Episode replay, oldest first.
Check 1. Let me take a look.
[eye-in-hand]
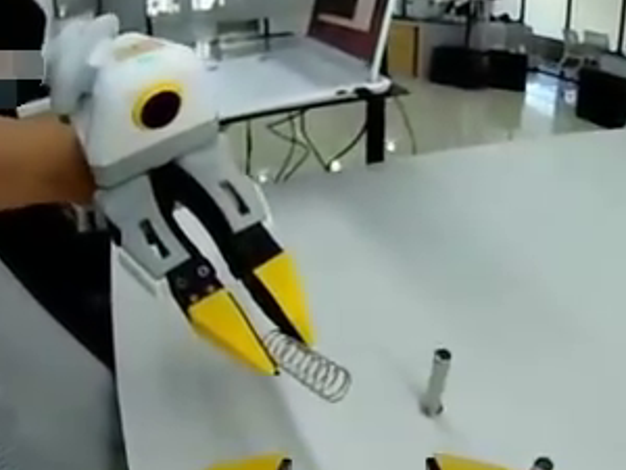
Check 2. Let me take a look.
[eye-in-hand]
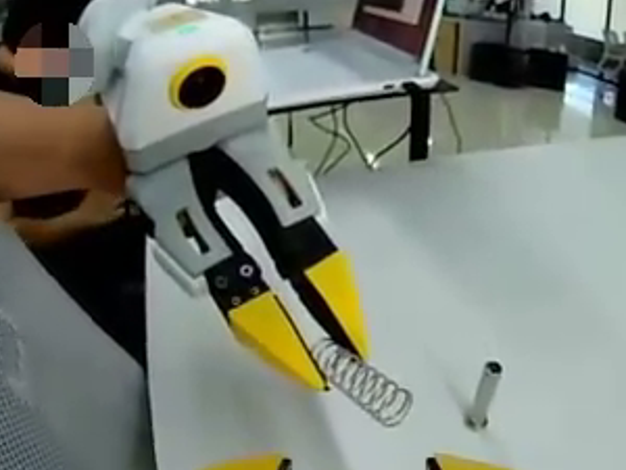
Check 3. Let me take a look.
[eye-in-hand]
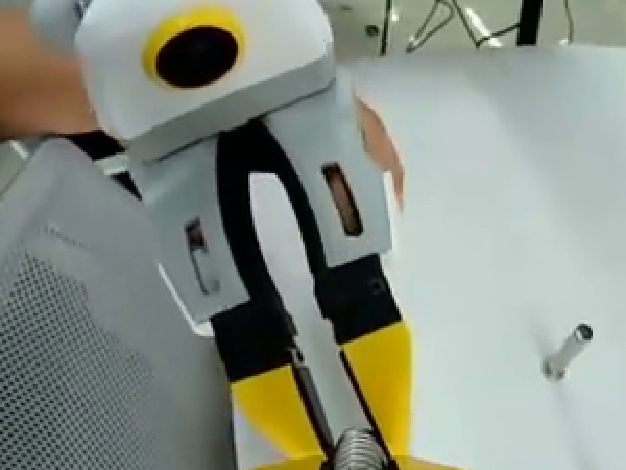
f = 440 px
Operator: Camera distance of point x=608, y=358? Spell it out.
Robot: Ten inches
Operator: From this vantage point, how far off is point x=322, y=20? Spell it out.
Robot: Five inches
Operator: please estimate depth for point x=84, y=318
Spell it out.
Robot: Nine inches
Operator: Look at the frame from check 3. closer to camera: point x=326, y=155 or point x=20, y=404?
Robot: Point x=326, y=155
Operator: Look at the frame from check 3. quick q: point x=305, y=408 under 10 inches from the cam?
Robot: Yes
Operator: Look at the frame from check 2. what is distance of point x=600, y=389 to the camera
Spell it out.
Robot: Eleven inches
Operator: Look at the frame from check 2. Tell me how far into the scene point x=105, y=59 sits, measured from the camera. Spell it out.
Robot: Seven inches
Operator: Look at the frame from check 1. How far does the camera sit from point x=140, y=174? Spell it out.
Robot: Nine inches
